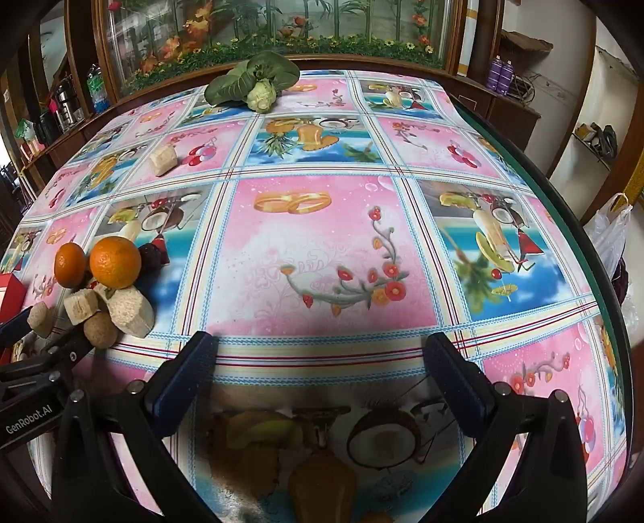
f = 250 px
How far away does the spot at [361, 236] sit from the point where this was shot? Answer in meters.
approximately 0.153 m
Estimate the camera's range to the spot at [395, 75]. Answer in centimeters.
approximately 36.5 cm
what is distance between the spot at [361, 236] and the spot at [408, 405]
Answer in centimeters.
approximately 10.1 cm
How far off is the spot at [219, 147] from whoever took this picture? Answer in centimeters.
approximately 22.6 cm
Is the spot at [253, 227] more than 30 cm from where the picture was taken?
nope
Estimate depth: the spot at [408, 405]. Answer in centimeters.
approximately 9.5 cm
